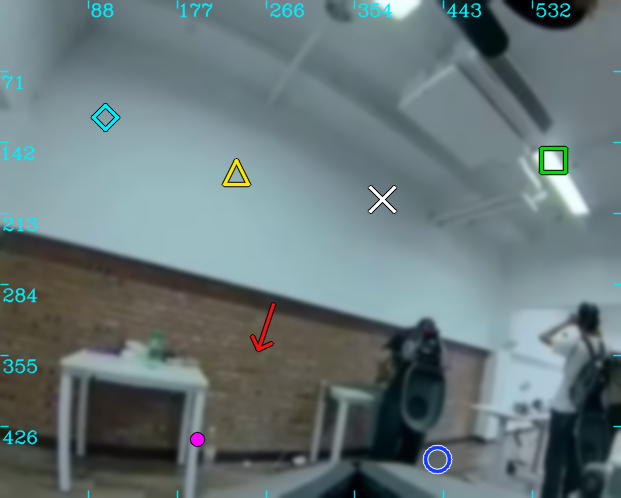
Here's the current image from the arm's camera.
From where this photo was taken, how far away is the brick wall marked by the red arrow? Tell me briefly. The brick wall marked by the red arrow sits about 2.34 meters away.
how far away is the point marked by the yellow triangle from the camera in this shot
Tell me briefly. The point marked by the yellow triangle sits about 2.44 meters away.
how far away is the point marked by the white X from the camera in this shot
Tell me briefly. The depth is 3.11 meters.
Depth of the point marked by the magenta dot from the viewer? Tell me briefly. Around 1.47 meters.
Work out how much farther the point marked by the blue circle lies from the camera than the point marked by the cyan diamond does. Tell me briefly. Looks like 0.48 meters.
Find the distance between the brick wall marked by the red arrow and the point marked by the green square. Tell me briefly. 2.92 meters
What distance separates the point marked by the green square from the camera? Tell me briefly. Close to 2.04 meters.
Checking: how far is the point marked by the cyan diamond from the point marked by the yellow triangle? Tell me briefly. Straight line: 1.09 meters.
